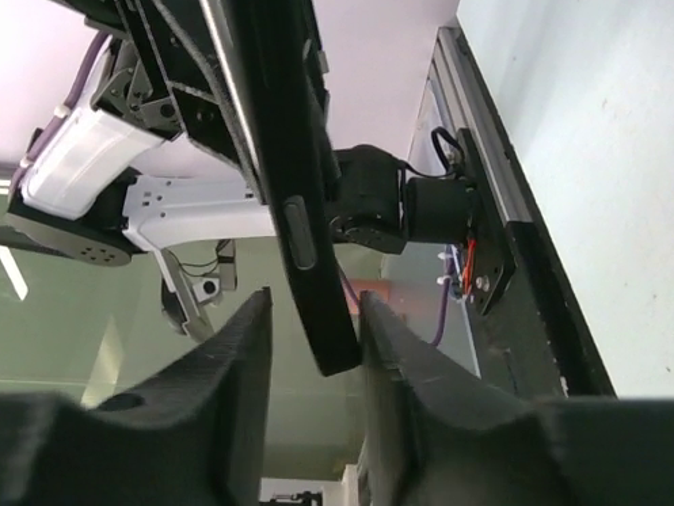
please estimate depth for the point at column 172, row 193 49.9 cm
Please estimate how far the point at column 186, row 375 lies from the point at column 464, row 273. 44.9 cm
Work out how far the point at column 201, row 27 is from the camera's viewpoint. 15.9 cm
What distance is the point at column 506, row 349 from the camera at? 42.3 cm
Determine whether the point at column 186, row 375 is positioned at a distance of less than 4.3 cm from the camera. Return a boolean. false
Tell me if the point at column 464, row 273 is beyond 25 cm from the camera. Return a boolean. true
